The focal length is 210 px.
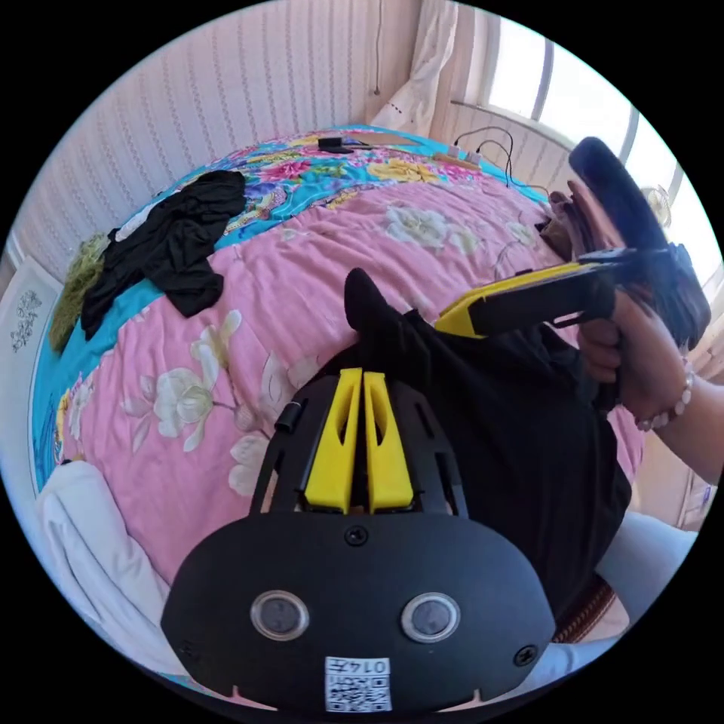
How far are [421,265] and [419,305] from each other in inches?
3.37

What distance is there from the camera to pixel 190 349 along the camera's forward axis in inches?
9.50

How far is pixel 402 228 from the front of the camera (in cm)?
35.6

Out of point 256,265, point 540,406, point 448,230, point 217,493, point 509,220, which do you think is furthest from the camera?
point 509,220

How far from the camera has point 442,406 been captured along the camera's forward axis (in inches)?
9.34

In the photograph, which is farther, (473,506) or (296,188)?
(296,188)

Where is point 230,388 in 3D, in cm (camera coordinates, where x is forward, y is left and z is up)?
(23.6, 17.1, -2.2)

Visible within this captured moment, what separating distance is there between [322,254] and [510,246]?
1.406 feet

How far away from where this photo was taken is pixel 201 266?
0.293 metres

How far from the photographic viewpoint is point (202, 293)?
0.272 m

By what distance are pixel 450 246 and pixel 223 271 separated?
0.415 metres

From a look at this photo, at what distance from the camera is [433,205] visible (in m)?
0.413

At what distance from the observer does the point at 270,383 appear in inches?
9.36

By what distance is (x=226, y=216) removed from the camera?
39.3cm

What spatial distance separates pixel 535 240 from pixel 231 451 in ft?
2.669

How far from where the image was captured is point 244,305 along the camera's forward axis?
26.8 cm

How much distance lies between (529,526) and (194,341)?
513 millimetres

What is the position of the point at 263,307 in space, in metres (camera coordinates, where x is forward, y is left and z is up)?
(0.269, 0.143, 0.088)

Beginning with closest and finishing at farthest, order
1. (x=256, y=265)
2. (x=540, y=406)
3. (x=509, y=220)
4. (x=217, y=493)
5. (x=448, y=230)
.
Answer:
(x=217, y=493) < (x=540, y=406) < (x=256, y=265) < (x=448, y=230) < (x=509, y=220)

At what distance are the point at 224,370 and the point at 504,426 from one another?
36.0 centimetres

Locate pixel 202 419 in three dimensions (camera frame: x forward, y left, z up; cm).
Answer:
(21.2, 20.2, -6.0)

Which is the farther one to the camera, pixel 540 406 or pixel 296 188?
pixel 296 188

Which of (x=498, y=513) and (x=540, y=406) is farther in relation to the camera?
(x=540, y=406)
